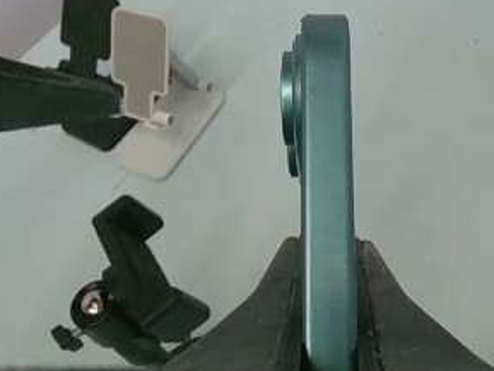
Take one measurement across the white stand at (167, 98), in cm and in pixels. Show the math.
Real size ~ 13.9 cm
Opposite edges: (167, 24), (167, 176)
Size in the image = 176 - 24 = 152 px
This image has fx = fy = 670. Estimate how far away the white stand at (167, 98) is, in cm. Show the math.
Depth = focal length * real size / size in the image = 670 * 13.9 / 152 = 61.3 cm
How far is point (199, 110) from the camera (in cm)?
64.8
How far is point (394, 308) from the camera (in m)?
0.102
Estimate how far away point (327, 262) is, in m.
0.098
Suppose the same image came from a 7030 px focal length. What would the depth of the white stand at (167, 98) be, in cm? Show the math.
Depth = focal length * real size / size in the image = 7030 * 13.9 / 152 = 642.9 cm
